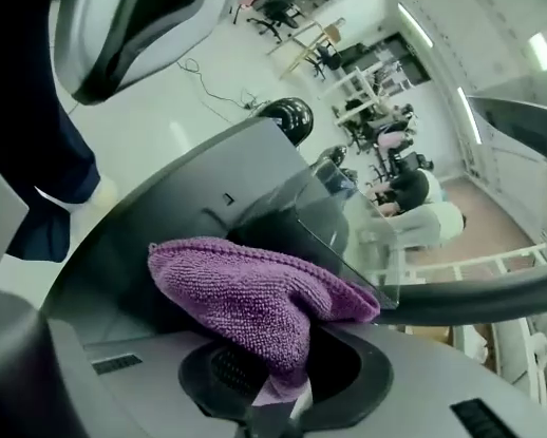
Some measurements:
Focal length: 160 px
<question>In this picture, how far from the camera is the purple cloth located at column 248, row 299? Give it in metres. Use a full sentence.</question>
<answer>The range from the camera to the purple cloth located at column 248, row 299 is 0.066 metres.</answer>
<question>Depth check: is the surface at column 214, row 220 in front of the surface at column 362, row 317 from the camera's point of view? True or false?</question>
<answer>False</answer>
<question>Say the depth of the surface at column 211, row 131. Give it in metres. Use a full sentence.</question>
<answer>The camera depth at the surface at column 211, row 131 is 0.887 metres.</answer>
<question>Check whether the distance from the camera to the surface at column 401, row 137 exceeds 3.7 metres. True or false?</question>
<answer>False</answer>
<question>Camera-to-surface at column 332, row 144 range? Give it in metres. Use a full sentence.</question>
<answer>The surface at column 332, row 144 appears at a camera distance of 2.041 metres.</answer>
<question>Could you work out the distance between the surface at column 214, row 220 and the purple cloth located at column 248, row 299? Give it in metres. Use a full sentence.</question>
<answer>Taking depth into account, the surface at column 214, row 220 and the purple cloth located at column 248, row 299 are 0.084 metres apart.</answer>
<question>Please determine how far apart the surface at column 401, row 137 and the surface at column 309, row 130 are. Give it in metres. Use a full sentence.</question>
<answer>Between the surface at column 401, row 137 and the surface at column 309, row 130, the distance is 2.235 metres.</answer>
